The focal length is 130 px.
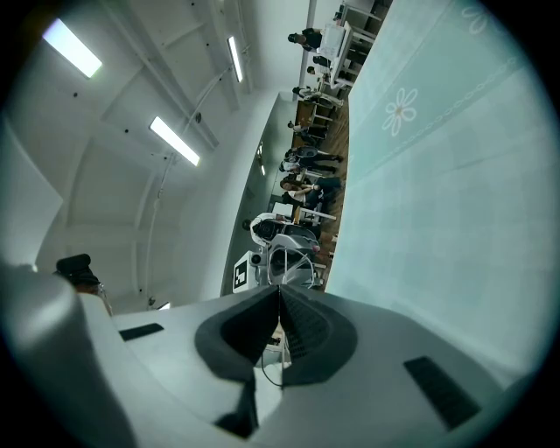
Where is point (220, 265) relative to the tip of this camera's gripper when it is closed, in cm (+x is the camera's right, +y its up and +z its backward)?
(-155.1, -110.4, -319.1)

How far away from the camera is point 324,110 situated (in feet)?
12.459

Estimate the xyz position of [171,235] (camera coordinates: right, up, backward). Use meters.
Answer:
(-2.822, -0.350, -2.926)

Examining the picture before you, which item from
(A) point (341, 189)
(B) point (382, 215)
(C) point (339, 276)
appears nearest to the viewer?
(B) point (382, 215)

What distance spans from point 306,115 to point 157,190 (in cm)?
514.9

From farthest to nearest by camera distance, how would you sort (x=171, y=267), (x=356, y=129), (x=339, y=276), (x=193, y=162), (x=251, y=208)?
(x=251, y=208) → (x=171, y=267) → (x=193, y=162) → (x=356, y=129) → (x=339, y=276)

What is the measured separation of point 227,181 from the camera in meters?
3.393

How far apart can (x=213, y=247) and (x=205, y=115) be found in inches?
135.74

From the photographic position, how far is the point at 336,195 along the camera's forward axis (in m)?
2.744

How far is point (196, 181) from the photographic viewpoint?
3.232m

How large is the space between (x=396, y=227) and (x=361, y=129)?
0.463 m

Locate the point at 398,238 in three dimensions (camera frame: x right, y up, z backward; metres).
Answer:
(0.249, -0.033, -0.219)

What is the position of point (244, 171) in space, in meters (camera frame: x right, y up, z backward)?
(-0.952, 1.428, -3.467)

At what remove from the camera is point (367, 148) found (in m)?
0.392

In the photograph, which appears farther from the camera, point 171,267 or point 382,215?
point 171,267

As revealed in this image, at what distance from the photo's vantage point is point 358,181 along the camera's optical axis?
434 mm

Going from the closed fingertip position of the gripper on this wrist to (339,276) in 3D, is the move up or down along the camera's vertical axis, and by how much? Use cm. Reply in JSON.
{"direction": "down", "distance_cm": 13.6}

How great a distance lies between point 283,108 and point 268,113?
3.119 feet

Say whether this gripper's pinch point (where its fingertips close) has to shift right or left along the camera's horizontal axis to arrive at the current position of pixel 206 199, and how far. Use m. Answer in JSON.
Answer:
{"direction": "left", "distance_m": 1.962}

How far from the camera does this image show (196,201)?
10.602 feet

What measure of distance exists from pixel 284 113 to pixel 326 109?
60.55 inches

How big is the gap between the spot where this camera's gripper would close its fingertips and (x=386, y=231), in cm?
30.2

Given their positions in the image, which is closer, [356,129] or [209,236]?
[356,129]

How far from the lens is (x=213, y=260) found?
327.3 centimetres

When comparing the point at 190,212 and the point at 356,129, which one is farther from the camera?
the point at 190,212

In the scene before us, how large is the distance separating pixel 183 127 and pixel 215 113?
1.171 meters

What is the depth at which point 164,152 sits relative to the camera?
2021 millimetres
